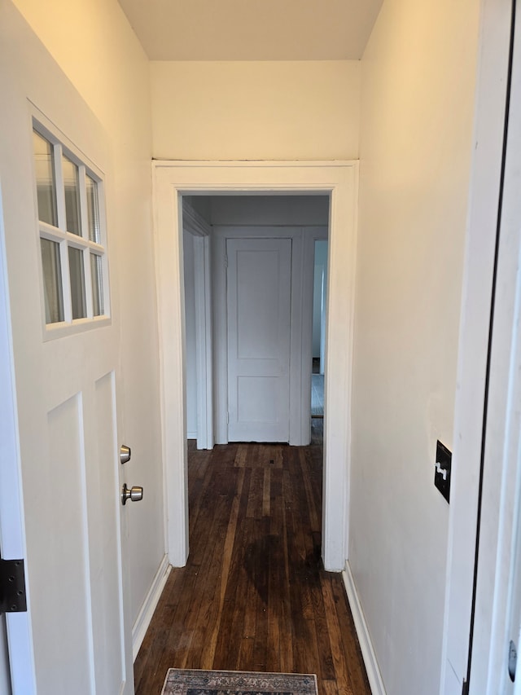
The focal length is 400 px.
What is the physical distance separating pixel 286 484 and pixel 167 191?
91.0 inches

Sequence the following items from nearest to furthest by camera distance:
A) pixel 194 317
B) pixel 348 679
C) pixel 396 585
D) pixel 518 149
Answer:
1. pixel 518 149
2. pixel 396 585
3. pixel 348 679
4. pixel 194 317

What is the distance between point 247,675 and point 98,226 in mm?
1707

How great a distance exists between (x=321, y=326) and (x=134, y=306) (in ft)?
25.3

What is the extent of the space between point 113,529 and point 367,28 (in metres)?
2.07

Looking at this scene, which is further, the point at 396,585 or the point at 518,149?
the point at 396,585

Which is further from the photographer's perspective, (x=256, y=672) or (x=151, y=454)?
(x=151, y=454)

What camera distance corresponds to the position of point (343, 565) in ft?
7.02

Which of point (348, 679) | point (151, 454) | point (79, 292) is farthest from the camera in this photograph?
point (151, 454)

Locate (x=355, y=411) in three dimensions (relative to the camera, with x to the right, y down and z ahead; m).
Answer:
(0.46, 0.31, 1.96)

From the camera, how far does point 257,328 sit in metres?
3.85

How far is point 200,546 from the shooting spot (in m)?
2.37

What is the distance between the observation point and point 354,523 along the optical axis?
77.3 inches

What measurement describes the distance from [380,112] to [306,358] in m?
2.52

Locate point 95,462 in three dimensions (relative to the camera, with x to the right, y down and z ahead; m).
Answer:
(-0.42, 0.29, 1.02)

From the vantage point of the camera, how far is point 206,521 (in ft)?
8.65

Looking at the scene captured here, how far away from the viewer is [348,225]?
6.37 ft

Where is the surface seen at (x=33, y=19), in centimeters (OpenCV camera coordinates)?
(-53, -76, 93)

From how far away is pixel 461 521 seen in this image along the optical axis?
0.63 meters

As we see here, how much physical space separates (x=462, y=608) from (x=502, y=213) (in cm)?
59

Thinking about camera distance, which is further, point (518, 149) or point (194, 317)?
point (194, 317)

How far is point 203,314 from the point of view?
3.67 m

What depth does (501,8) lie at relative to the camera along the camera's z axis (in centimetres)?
55
